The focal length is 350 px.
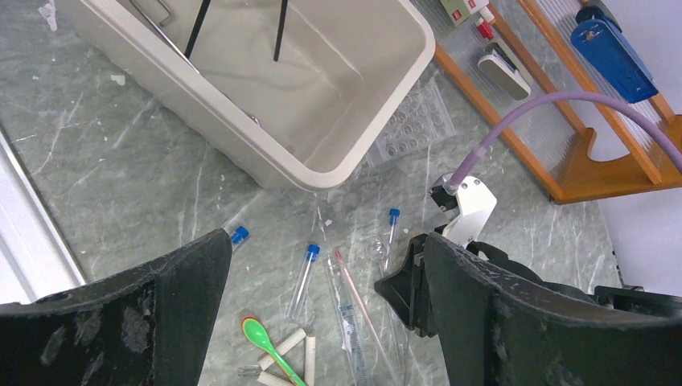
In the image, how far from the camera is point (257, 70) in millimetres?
400

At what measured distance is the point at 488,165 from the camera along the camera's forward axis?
0.552 meters

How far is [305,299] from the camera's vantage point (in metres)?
0.380

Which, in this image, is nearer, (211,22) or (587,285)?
(211,22)

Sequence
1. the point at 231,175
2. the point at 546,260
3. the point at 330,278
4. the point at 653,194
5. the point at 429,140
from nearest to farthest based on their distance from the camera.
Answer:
the point at 231,175, the point at 330,278, the point at 429,140, the point at 546,260, the point at 653,194

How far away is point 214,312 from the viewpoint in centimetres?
13.0

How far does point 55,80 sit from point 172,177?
131mm

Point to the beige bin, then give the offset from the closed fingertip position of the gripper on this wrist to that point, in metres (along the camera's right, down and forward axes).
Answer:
(353, 145), offset (0.017, -0.057, 0.126)

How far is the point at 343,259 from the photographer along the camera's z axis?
0.410 metres

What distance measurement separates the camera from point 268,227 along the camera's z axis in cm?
37.6

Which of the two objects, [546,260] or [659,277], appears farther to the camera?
[659,277]

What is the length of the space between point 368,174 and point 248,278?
0.638 ft

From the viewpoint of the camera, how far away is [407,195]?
0.469m

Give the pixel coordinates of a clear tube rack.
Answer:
(411, 121)

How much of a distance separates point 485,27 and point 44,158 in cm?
61.4

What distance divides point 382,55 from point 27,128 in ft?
1.108

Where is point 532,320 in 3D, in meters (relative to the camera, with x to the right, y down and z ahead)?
(0.036, 0.023, 0.064)

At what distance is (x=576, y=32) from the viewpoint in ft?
1.395

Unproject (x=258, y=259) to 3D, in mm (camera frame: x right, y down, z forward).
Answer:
(-86, 67, 365)
